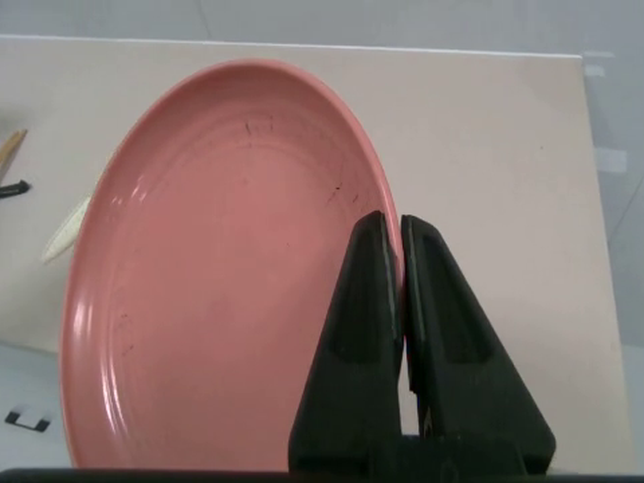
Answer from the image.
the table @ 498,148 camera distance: 54.2 cm
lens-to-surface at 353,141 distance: 13.6 cm
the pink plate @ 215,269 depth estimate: 19.0 cm
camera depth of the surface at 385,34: 69.7 cm
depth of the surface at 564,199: 47.1 cm
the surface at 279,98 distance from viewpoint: 16.7 cm
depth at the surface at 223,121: 18.7 cm
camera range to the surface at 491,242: 44.3 cm
